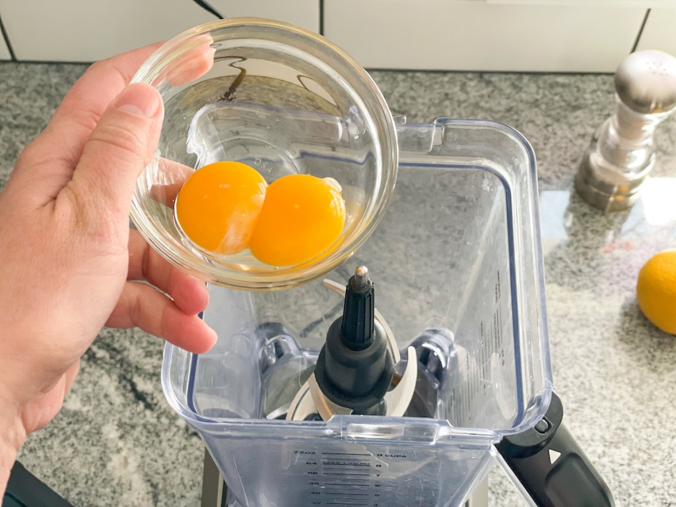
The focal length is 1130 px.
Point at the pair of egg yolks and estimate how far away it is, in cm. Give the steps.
Pixel: (259, 213)
Edge pixels: (175, 203), (343, 222)
Apparent span = sqrt((343 - 175)**2 + (222 - 203)**2) = 169 px
Real span ~ 6.5 cm
Depth = focal length * real span / apparent span = 1130 * 6.5 / 169 = 43.5 cm
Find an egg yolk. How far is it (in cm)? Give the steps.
Pixel: (298, 220)
Edge pixels: (258, 259), (337, 181)
Apparent span = sqrt((337 - 258)**2 + (259 - 181)**2) = 111 px
Real span ~ 4.3 cm
Depth = focal length * real span / apparent span = 1130 * 4.3 / 111 = 43.8 cm
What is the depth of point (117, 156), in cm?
40.5
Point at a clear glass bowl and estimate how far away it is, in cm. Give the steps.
Pixel: (267, 134)
Edge pixels: (164, 125), (397, 150)
Apparent span = sqrt((397 - 164)**2 + (150 - 125)**2) = 234 px
Real span ~ 9.6 cm
Depth = focal length * real span / apparent span = 1130 * 9.6 / 234 = 46.4 cm
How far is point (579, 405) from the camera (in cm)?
53.7
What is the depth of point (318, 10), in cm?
60.4
